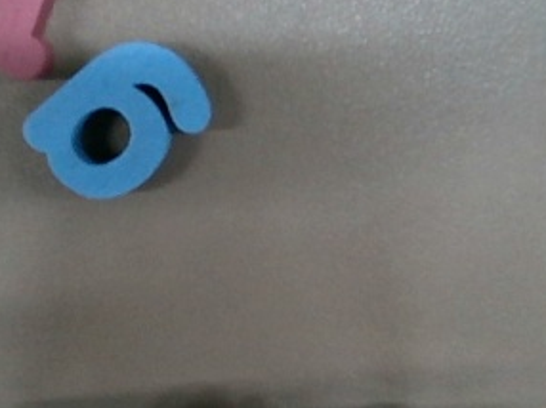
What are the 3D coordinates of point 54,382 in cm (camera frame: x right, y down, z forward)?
(-4.6, 3.7, 15.5)

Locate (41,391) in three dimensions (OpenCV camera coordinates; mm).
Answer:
(-49, 40, 155)

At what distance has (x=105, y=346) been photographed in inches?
6.03

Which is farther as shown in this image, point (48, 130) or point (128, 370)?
point (128, 370)

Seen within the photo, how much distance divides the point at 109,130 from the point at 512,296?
8.8 centimetres

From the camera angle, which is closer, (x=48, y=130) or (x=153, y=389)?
(x=48, y=130)

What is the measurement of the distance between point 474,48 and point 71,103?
0.08 metres

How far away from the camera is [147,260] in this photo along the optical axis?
0.15 meters

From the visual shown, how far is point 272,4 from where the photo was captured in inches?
5.50

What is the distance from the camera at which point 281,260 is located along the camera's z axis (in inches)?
5.92

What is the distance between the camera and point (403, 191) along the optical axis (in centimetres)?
14.8

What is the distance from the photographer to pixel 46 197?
0.15 m

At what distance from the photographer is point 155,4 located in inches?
5.47

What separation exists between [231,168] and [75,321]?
4.6 cm

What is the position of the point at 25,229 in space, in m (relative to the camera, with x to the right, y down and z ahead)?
(-0.050, 0.005, 0.147)

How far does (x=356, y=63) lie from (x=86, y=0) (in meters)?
0.05

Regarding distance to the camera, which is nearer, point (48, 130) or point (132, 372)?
point (48, 130)

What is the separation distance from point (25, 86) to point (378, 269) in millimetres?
79

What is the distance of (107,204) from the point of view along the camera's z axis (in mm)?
147

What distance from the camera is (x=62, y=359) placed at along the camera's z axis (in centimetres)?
15.3
